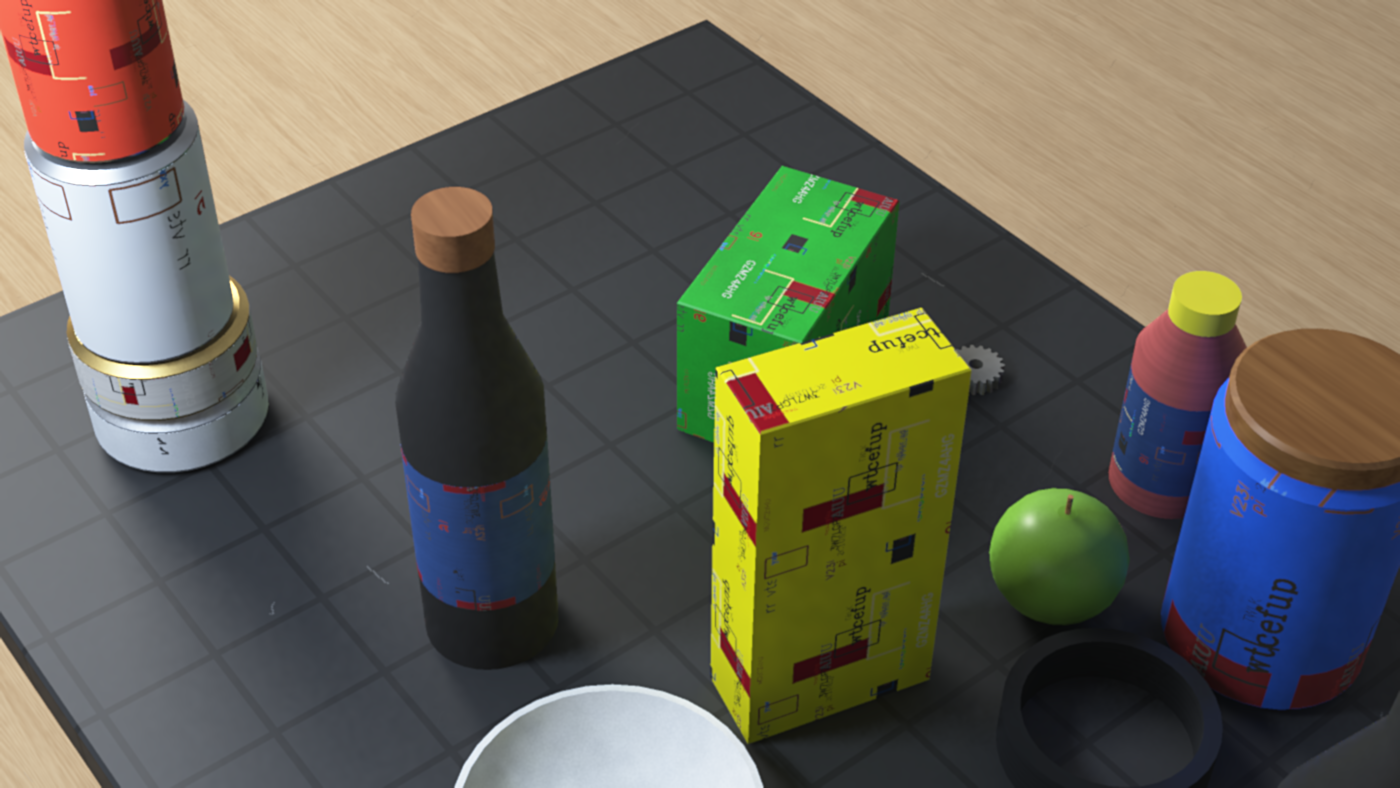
distance from the surface at (509, 584) to the gear at (982, 368) is roughly 29.5 cm
In the depth comparison of the gear at (982, 368) and the jar at (1291, 521), the closer one is the jar.
The estimated depth of the box at (832, 519) from the camera is 76.4 cm.
As the crow flies, the bottle at (1175, 394) to the jar at (1291, 521) is 12.4 cm.
The z-distance from the camera to the bottle at (1175, 394) is 88.7 cm.
distance from the box at (832, 519) to the surface at (157, 367) is roughly 33.9 cm
